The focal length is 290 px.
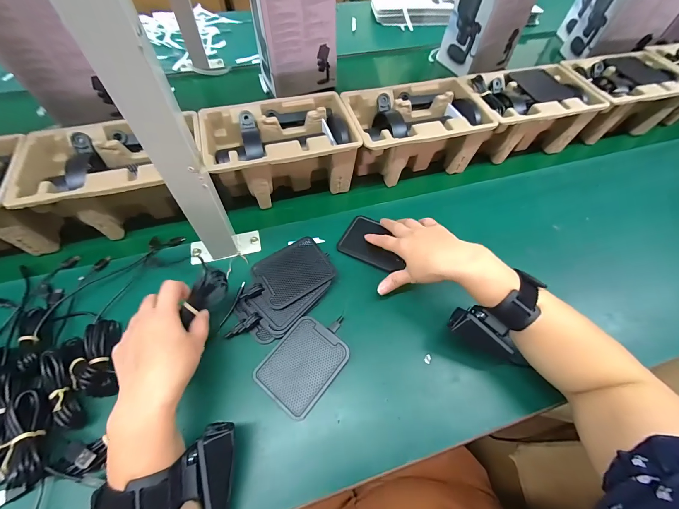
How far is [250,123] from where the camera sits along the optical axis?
1.513 ft

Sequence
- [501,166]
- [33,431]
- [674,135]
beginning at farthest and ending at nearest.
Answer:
1. [674,135]
2. [501,166]
3. [33,431]

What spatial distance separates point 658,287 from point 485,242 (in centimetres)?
25.9

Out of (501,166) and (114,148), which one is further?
(501,166)

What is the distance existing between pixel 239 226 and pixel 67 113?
16.88 inches

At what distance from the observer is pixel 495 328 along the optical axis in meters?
0.32

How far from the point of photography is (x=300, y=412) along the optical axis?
1.069 ft

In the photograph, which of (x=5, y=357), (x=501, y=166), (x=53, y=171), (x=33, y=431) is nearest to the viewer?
(x=33, y=431)

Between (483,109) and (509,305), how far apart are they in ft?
1.17

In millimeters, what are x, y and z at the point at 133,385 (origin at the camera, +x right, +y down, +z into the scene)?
(-177, 112, 251)

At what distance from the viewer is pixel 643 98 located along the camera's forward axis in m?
0.53

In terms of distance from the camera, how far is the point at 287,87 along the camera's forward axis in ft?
2.12

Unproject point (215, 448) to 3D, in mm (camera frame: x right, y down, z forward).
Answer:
(-111, 172, 259)

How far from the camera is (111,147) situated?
40.7cm

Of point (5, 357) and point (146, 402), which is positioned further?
point (5, 357)

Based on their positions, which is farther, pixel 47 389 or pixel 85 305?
pixel 85 305

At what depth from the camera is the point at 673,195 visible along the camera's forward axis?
56.4 cm

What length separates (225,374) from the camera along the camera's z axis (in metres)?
0.36

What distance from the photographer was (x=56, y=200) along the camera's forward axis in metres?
0.35

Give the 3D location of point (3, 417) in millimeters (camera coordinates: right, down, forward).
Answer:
(-334, 163, 291)

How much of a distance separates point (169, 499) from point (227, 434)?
5.7cm

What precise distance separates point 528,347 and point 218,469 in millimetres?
339

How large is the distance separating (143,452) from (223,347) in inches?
5.66
